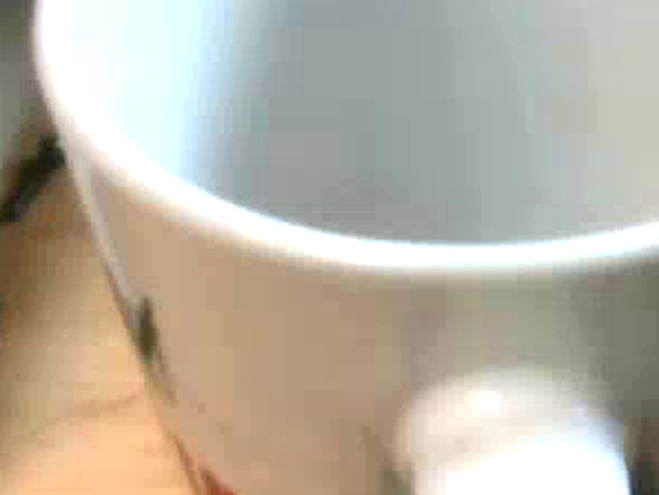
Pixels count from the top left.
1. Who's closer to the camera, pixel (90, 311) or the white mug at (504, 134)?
white mug at (504, 134)
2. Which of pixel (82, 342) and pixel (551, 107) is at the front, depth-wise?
pixel (551, 107)
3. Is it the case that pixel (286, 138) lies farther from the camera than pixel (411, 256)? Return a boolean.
true
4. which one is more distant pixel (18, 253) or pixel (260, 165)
pixel (18, 253)
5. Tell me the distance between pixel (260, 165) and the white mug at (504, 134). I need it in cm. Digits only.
3.2
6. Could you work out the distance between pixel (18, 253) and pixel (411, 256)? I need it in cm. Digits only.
21.6
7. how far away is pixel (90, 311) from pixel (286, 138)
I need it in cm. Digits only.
12.9
